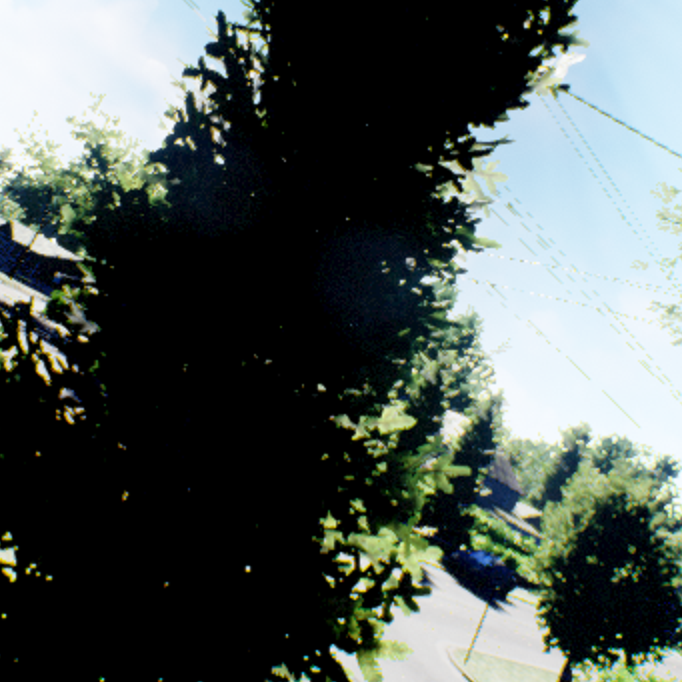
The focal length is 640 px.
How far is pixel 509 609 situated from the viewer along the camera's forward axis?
35.5 meters

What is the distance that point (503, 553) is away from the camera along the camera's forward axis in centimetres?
4822

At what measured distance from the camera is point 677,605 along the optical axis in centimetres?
1578

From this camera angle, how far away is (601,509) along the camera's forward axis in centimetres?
1744

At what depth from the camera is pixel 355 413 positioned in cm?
635

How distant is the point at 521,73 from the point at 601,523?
13722 millimetres

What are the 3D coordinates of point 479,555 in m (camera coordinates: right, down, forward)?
(7.27, 11.06, 38.14)

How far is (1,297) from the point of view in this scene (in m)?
47.3

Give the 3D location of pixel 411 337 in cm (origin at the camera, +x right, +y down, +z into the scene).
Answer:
(62, -10, 605)

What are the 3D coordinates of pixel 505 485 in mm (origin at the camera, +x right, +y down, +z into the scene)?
(19548, 16382, 84325)

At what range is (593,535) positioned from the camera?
56.7ft

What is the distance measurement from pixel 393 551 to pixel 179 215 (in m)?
3.84

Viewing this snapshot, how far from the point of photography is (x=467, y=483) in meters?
44.2

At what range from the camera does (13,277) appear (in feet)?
251

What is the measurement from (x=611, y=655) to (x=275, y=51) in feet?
51.7

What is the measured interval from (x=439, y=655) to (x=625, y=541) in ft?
18.7
